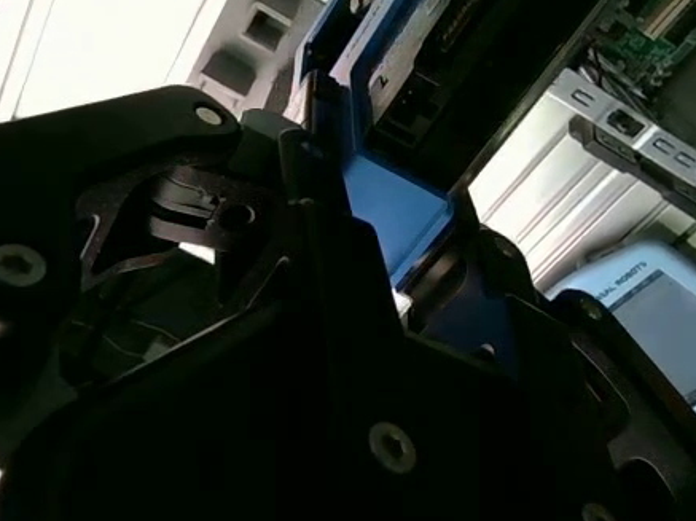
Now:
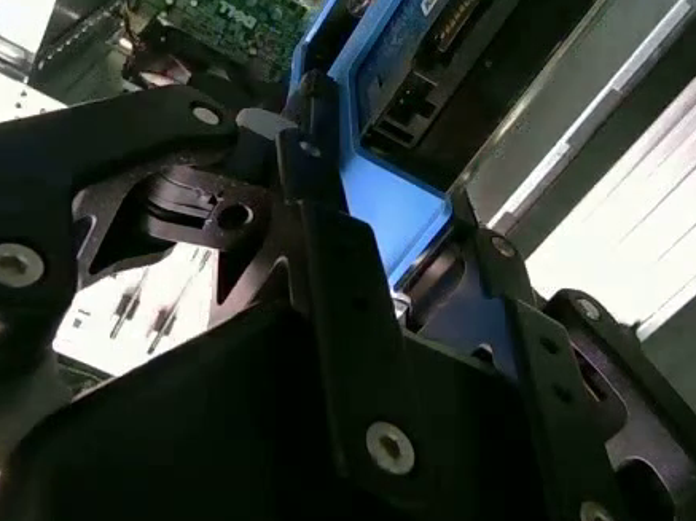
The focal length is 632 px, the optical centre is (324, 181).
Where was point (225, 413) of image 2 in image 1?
on the gripper
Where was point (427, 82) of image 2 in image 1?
moved
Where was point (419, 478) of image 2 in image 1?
on the gripper
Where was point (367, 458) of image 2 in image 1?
on the gripper
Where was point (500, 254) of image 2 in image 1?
on the gripper
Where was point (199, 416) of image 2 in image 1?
on the gripper
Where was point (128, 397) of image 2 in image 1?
on the gripper
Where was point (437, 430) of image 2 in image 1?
on the gripper
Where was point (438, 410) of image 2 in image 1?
on the gripper
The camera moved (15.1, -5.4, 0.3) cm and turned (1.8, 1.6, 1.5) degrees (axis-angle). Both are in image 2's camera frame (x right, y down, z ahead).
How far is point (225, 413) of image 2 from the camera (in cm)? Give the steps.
Same point in image 1: it moves with the camera, so can't triangulate
Depth by eye ≈ 6.8 cm
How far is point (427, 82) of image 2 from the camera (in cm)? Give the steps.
Same point in image 1: it moved, so can't triangulate
Depth by eye ≈ 13.4 cm
